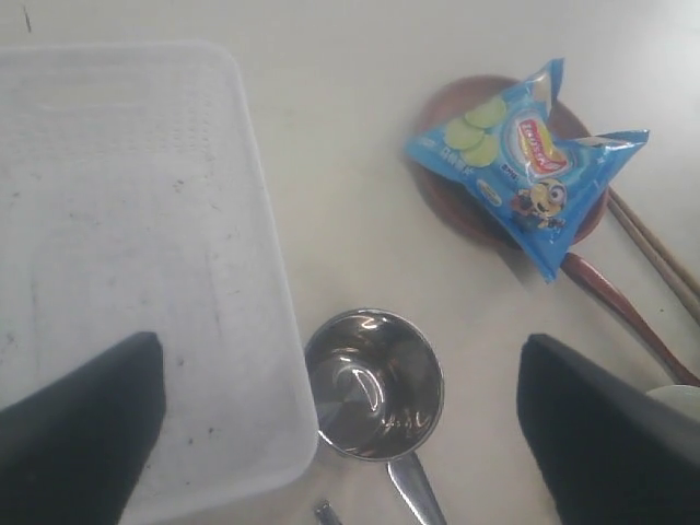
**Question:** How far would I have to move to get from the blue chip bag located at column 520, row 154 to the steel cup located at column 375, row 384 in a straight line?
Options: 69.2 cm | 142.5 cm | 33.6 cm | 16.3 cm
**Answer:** 16.3 cm

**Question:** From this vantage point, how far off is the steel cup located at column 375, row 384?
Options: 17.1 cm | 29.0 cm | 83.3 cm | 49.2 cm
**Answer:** 29.0 cm

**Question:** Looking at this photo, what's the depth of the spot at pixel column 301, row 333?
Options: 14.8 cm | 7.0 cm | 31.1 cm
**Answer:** 31.1 cm

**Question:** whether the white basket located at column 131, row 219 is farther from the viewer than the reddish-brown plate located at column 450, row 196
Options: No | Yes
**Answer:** No

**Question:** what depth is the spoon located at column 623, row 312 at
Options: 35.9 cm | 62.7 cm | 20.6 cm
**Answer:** 35.9 cm

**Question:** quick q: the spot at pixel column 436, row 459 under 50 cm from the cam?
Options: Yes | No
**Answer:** Yes

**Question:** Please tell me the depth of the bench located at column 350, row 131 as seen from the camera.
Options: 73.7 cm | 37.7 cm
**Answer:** 37.7 cm

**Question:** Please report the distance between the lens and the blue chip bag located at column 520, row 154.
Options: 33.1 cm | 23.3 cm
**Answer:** 33.1 cm

